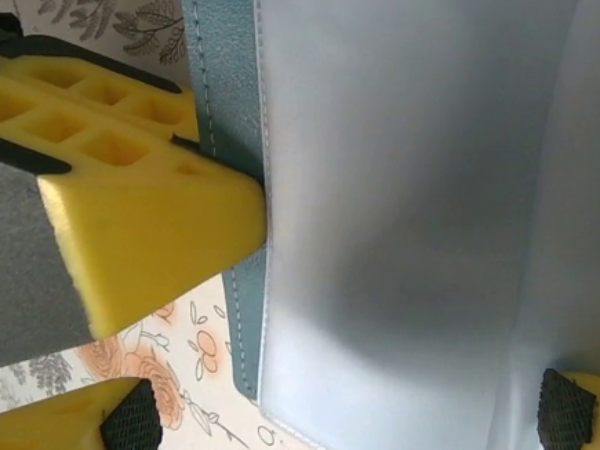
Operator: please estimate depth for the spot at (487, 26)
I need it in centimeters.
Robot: About 7 centimeters.
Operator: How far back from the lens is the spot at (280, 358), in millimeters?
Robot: About 119 millimeters.
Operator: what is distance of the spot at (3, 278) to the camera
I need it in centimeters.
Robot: About 10 centimeters.
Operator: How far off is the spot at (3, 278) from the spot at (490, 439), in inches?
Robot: About 4 inches.
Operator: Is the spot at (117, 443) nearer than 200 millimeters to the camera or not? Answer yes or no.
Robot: Yes.
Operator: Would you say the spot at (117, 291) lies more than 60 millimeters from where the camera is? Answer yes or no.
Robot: Yes.
